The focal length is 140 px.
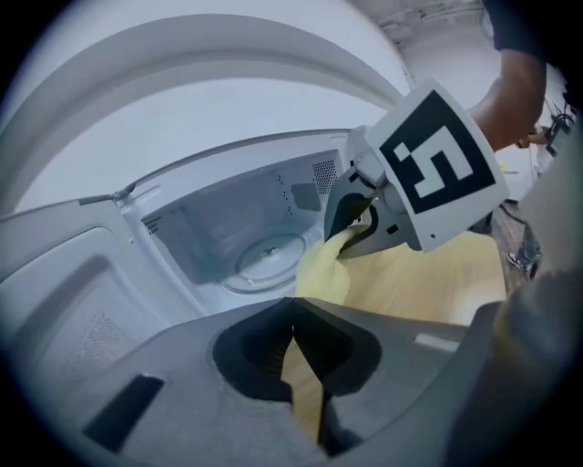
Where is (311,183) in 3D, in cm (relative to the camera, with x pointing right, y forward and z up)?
(4.5, 30.5, 10.9)

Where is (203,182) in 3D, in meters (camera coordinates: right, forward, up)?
(-0.086, 0.117, 0.047)

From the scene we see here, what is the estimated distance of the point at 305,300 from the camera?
0.314 feet

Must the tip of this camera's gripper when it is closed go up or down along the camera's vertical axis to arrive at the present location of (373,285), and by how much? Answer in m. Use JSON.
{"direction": "down", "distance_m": 0.045}

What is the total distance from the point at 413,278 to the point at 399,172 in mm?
238

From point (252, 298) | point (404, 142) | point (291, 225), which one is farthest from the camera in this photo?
point (291, 225)

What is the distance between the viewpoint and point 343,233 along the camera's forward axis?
17.8 cm

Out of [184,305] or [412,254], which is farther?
[412,254]

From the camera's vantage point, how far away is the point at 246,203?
1.343 feet

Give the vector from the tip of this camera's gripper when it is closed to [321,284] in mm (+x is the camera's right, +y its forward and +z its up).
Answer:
(26, 42, -8)

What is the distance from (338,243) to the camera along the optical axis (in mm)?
171

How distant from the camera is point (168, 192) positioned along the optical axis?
10.1 cm

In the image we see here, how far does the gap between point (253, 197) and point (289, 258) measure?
0.237 metres

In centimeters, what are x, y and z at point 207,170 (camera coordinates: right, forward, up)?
(-8.2, 11.6, 6.0)

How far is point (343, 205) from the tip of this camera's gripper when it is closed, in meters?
0.113

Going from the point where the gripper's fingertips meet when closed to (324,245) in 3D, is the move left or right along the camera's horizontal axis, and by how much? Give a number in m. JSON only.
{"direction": "right", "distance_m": 0.035}

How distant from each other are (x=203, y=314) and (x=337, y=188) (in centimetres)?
22.5

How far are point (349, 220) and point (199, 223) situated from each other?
377 millimetres

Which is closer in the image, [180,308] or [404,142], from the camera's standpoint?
[404,142]

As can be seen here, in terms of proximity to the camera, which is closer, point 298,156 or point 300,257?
point 298,156

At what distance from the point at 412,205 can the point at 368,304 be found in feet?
0.618

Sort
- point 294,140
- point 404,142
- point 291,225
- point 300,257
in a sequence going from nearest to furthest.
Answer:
1. point 404,142
2. point 294,140
3. point 300,257
4. point 291,225

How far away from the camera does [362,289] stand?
0.219 meters

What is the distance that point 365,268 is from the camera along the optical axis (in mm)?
254

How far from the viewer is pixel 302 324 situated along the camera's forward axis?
9.0cm

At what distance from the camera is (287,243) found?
345mm

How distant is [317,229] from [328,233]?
0.175 meters
